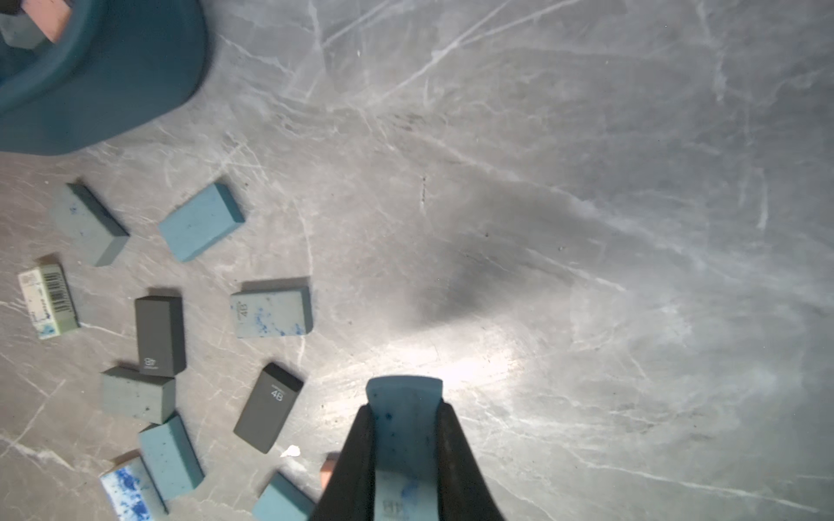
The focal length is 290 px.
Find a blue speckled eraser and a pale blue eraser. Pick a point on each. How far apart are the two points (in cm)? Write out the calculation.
Blue speckled eraser: at (270, 313), depth ≈ 16.7 cm
Pale blue eraser: at (169, 456), depth ≈ 18.6 cm
Difference across the image ≈ 11.6 cm
Depth difference = 18.6 − 16.7 = 1.9 cm
Distance = √(difference across the image² + depth difference²) = √(11.6² + 1.9²) = 11.8 cm
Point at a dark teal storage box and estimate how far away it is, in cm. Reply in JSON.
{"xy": [120, 71], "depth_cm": 12.7}
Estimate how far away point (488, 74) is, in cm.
15.0
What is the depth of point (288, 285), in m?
0.175
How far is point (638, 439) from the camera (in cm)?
15.7
